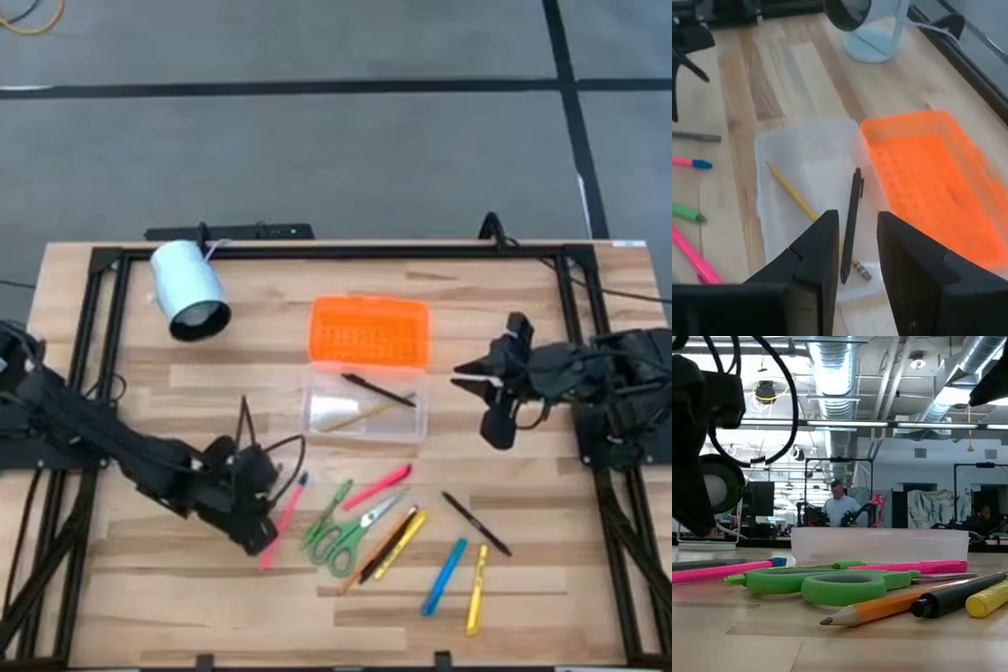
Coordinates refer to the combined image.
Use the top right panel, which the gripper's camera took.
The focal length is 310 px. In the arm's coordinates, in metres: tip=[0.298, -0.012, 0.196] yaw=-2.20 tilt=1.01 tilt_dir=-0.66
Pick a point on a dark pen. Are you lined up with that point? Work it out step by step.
Dark pen: pixel (852, 223)
Spot straight below the gripper: (828, 330)
Error right in the picture ≈ 0.024 m
Error up in the picture ≈ 0.103 m
Picture right, in the arm's axes = (cos(yaw), sin(yaw)) = (cos(-2.20), sin(-2.20)) = (-0.589, -0.808)
Picture up, in the arm's axes = (-sin(yaw), cos(yaw)) = (0.808, -0.589)
Move = error right × picture right + error up × picture up = 0.024 × (-0.589, -0.808) + 0.103 × (0.808, -0.589) = (0.069, -0.080) m
New position = tip + move = (0.298, -0.012) + (0.069, -0.080) = (0.367, -0.092) m
Distance to move = √(0.069² + (-0.080)²) = 0.106 m
Lined up (within 0.02 m)? 0.106 ≥ 0.02, so no
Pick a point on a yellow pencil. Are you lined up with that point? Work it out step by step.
Yellow pencil: pixel (796, 196)
Spot straight below the gripper: (828, 330)
Error right in the picture ≈ -0.039 m
Error up in the picture ≈ 0.141 m
Picture right, in the arm's axes = (cos(yaw), sin(yaw)) = (cos(-2.20), sin(-2.20)) = (-0.589, -0.808)
Picture up, in the arm's axes = (-sin(yaw), cos(yaw)) = (0.808, -0.589)
Move = error right × picture right + error up × picture up = -0.039 × (-0.589, -0.808) + 0.141 × (0.808, -0.589) = (0.137, -0.052) m
New position = tip + move = (0.298, -0.012) + (0.137, -0.052) = (0.435, -0.064) m
Distance to move = √(0.137² + (-0.052)²) = 0.147 m
Lined up (within 0.02 m)? 0.147 ≥ 0.02, so no
